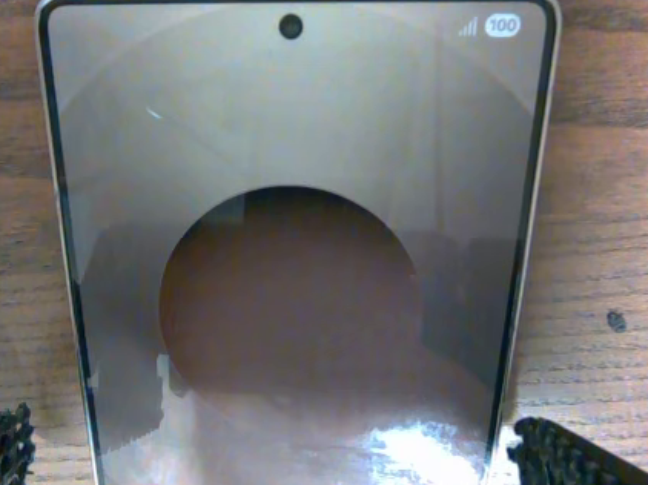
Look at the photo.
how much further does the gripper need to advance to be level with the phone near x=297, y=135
0.009 meters
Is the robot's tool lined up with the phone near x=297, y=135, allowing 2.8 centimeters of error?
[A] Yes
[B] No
[B] No
